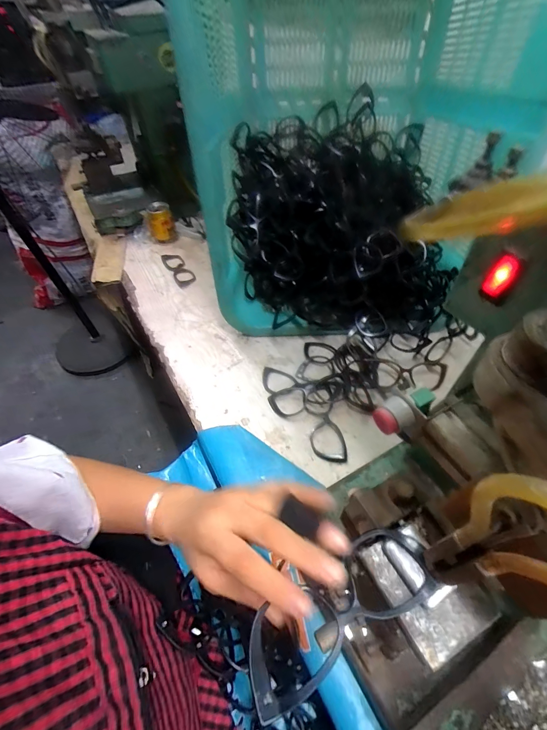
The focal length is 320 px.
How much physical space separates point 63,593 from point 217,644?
0.24 meters

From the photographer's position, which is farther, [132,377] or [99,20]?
[132,377]

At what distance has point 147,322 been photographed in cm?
73.5

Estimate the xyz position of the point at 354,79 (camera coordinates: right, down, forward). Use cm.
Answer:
(17.4, -61.0, 68.3)

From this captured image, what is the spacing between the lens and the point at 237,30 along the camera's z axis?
0.62 metres

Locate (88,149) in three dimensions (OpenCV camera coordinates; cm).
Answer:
(-52.9, -61.8, 91.4)

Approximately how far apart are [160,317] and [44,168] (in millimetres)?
1077

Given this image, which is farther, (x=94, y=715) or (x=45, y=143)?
(x=45, y=143)

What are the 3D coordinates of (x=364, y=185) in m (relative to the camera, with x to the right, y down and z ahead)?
(0.201, -0.398, 0.706)

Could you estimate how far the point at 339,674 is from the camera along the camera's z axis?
0.34 m

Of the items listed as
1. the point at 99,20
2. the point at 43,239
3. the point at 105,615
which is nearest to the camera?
the point at 105,615

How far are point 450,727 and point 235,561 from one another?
25.1cm

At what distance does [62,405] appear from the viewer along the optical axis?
65.12 inches

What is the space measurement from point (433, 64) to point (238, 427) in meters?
0.84

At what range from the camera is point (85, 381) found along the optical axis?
1.69 metres

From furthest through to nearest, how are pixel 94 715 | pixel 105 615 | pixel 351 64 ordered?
1. pixel 351 64
2. pixel 105 615
3. pixel 94 715

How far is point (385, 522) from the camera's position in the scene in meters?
0.26

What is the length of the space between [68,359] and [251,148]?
60.05 inches

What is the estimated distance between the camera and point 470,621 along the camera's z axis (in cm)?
22.0

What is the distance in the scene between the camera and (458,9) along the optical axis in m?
0.57

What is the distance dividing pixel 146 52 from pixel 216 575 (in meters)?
1.03

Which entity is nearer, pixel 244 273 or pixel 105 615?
pixel 105 615

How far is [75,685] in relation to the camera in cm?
20.4
